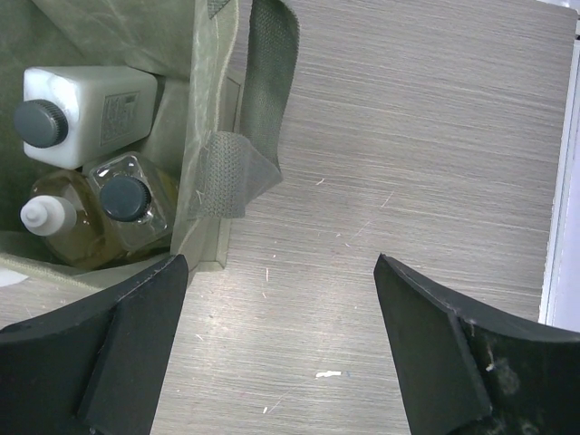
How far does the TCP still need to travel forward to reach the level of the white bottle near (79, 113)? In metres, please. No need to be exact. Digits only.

0.16

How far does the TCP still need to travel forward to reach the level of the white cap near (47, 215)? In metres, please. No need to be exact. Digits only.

0.08

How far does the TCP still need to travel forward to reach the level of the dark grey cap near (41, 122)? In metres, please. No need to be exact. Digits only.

0.14

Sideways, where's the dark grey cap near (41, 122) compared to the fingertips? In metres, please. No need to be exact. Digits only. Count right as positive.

-0.18

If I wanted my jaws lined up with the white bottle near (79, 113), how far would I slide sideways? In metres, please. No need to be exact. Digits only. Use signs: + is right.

-0.16

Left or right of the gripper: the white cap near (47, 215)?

left

